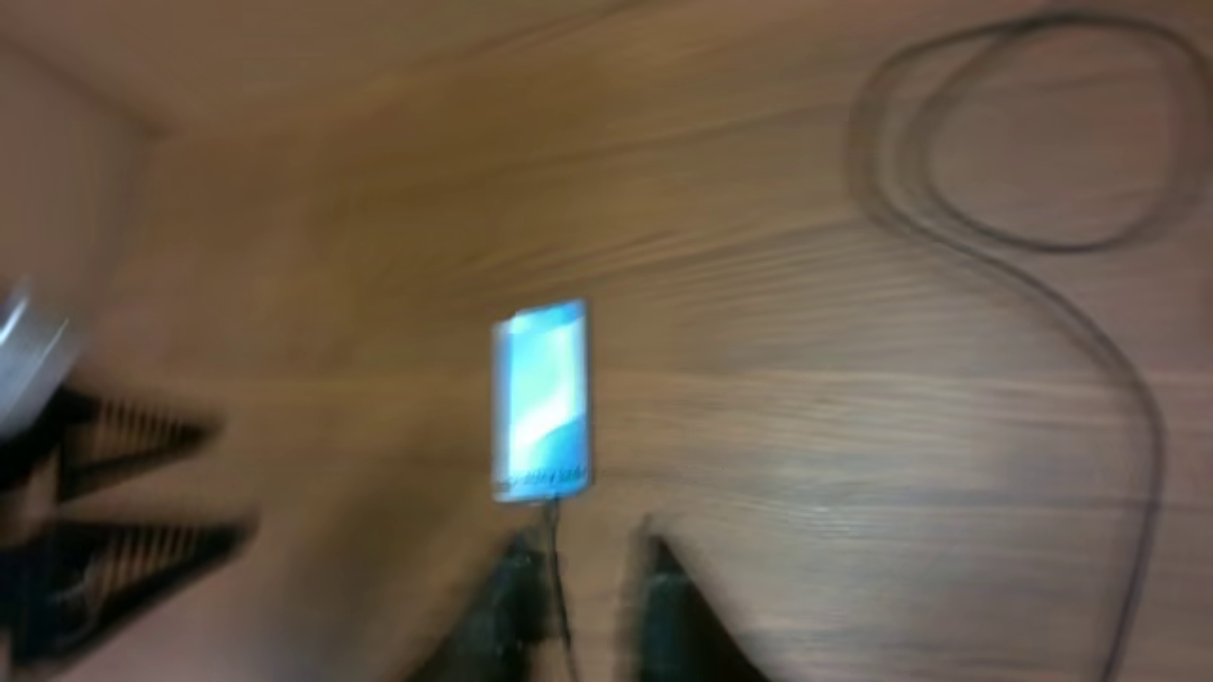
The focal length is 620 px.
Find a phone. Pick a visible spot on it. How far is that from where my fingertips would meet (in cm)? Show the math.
Where the fingertips would meet: at (599, 563), depth: about 9.5 cm
Phone: at (541, 358), depth: about 52.4 cm
Forward = object depth - fingertip depth = 52.4 - 9.5 = 42.9 cm
Right of the fingertips: about -5.0 cm
Down from the fingertips: about -1.7 cm
Straight-line distance = sqrt(forward^2 + right^2 + down^2) = sqrt(42.9^2 + (-5.0)^2 + (-1.7)^2) = 43.2 cm
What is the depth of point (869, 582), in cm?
38.3
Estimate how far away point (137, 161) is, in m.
0.94
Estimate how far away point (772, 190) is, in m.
0.49
